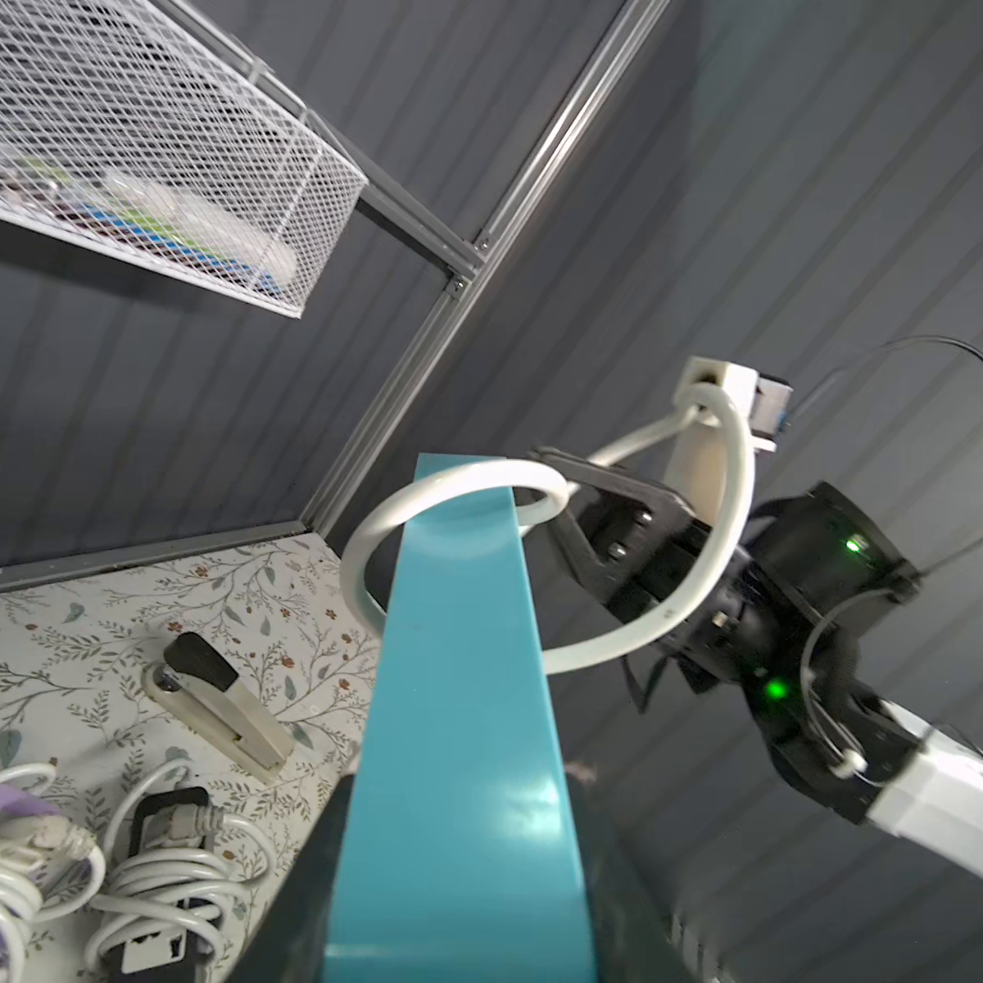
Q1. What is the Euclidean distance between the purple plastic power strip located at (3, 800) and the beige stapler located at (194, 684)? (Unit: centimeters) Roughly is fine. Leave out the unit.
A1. 17

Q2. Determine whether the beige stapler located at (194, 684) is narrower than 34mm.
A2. No

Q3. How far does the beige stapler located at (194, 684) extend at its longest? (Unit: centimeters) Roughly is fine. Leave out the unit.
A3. 14

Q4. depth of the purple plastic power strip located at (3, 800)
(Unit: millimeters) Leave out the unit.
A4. 331

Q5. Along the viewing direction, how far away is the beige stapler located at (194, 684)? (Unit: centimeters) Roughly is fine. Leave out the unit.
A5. 49

